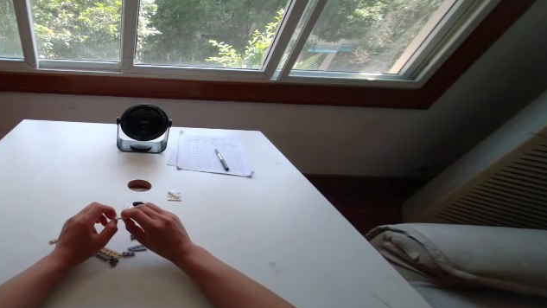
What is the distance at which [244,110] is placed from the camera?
196.3 centimetres

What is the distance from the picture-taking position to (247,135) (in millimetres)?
1086

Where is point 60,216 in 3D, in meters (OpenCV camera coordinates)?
(-0.396, 0.170, 0.430)

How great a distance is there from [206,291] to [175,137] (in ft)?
2.164

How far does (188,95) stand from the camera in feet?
5.187

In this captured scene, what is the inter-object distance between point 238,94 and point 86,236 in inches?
59.21

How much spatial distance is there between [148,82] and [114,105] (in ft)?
0.801

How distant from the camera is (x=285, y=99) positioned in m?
1.963

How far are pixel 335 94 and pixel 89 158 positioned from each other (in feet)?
5.410

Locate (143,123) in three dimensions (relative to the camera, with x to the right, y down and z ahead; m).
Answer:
(-0.328, -0.121, 0.710)

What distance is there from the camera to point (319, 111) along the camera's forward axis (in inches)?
87.22

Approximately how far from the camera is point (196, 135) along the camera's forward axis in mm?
963

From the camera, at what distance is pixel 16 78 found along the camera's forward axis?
38.82 inches

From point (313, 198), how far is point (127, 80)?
1.110m

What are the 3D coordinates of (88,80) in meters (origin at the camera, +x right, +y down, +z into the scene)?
(-0.859, -0.522, 1.177)

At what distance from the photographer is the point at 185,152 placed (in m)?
0.832

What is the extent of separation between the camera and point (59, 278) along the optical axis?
0.295 metres

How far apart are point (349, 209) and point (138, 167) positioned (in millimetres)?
2571
